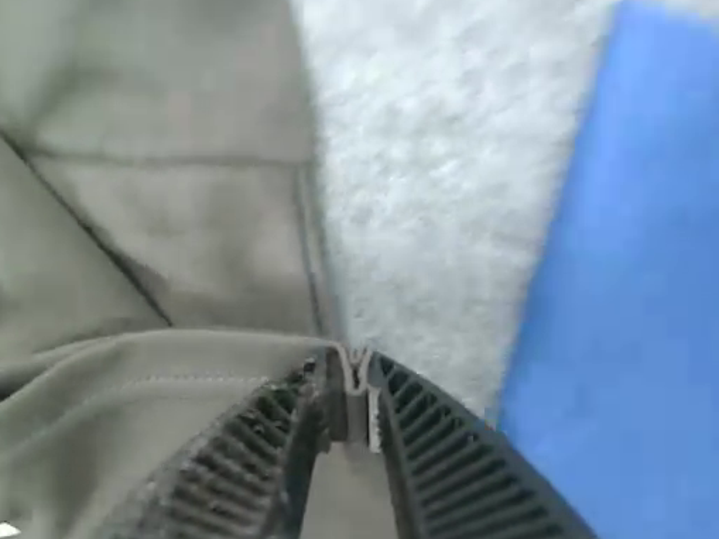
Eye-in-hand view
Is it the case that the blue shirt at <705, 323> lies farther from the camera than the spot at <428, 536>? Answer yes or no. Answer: yes
